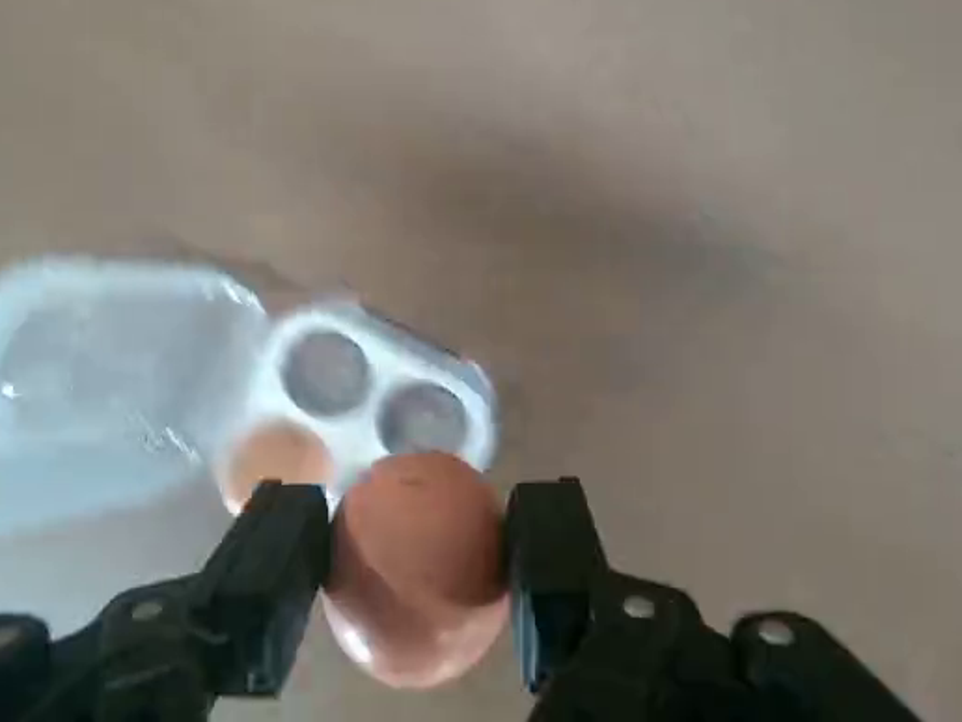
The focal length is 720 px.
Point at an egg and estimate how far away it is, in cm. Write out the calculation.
Pixel: (416, 609)
Edge pixels: (404, 456), (422, 686)
Size in the image = √((422 - 404)² + (686 - 456)²) = 231 px
Physical size ≈ 4.2 cm
Depth = focal length × physical size / size in the image = 720 × 4.2 / 231 = 13.1 cm
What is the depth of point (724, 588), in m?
0.333
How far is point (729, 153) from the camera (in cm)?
28.5
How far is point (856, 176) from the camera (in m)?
0.281
